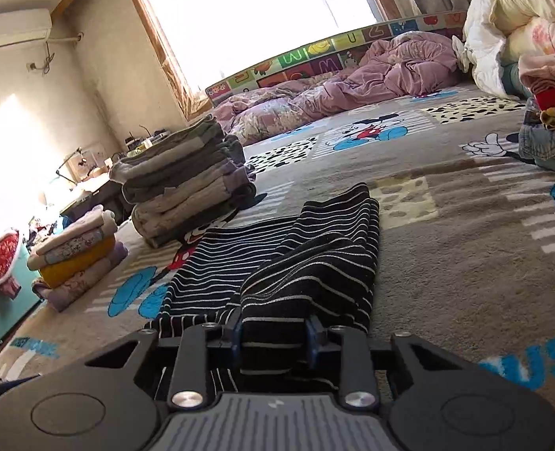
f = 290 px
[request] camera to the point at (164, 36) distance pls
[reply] Approximately 1.70 meters
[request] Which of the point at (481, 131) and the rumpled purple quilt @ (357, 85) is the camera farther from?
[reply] The rumpled purple quilt @ (357, 85)
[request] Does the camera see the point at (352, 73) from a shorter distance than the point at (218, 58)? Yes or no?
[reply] Yes
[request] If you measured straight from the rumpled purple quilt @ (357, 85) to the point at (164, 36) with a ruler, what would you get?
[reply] Approximately 1.44 meters
